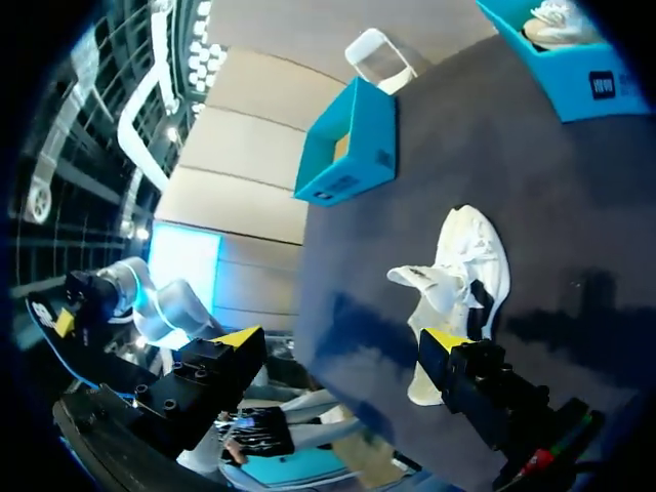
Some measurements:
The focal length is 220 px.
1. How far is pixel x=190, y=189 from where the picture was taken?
163.8 centimeters
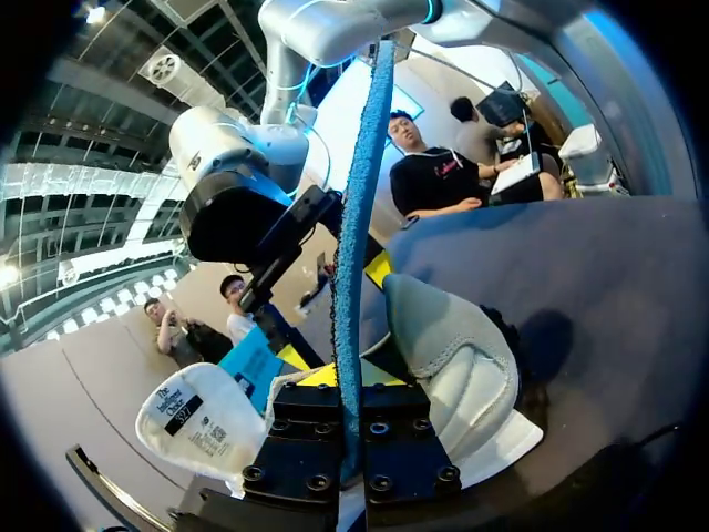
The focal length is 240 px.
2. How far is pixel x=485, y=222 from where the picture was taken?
36.5 centimeters
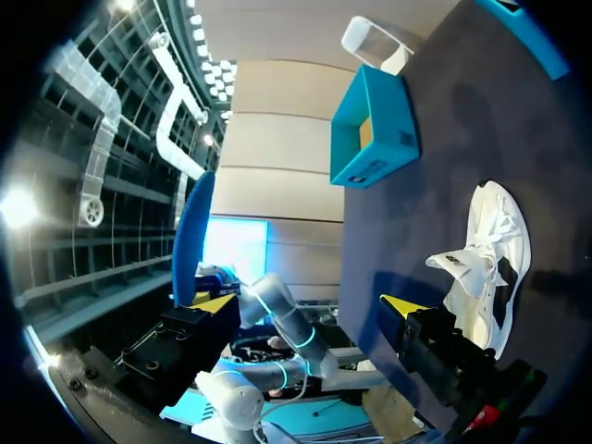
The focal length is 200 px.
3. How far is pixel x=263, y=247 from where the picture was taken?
183.0 centimeters
